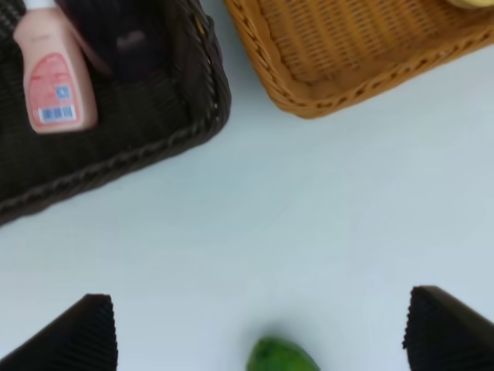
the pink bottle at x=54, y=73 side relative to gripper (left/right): left
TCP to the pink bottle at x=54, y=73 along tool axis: 10.4 inches
